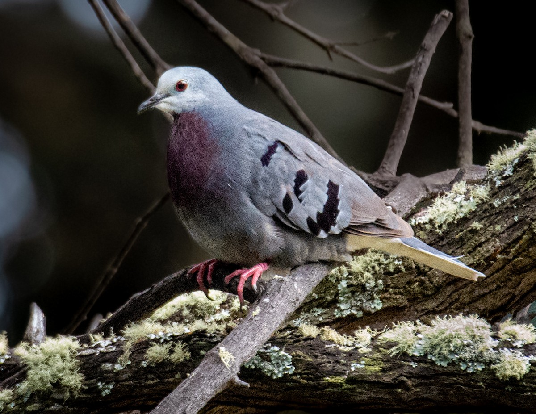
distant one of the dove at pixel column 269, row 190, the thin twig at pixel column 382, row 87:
The thin twig.
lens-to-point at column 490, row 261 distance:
0.465 m.
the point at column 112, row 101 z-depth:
0.614 m.
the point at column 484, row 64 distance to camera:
0.596 m.
